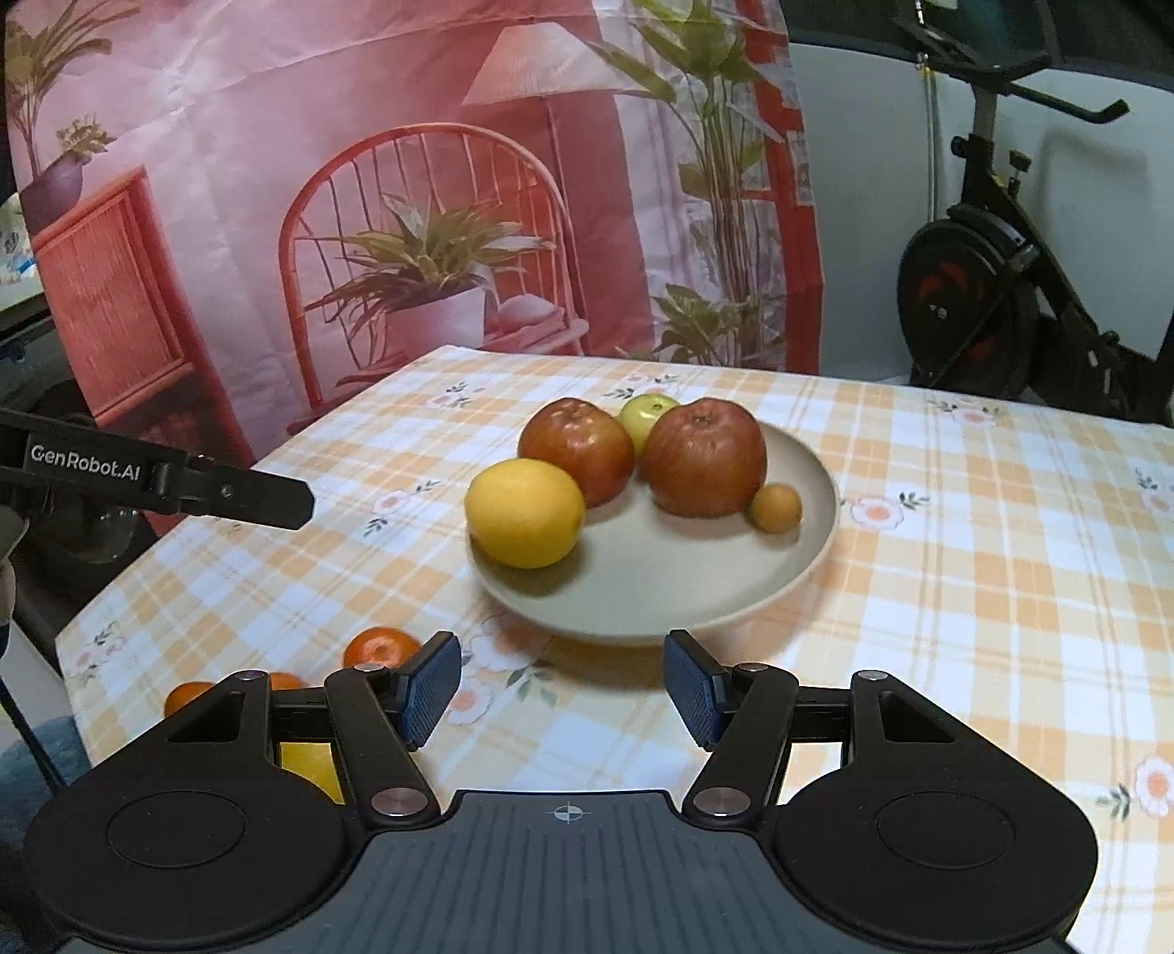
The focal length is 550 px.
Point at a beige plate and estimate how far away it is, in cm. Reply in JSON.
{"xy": [642, 574], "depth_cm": 26.8}
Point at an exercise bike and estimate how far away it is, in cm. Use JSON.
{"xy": [976, 329], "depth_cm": 93.3}
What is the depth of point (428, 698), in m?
0.107
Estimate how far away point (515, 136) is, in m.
0.618
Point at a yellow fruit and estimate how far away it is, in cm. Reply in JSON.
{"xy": [523, 508], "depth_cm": 25.9}
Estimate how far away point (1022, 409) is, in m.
0.322
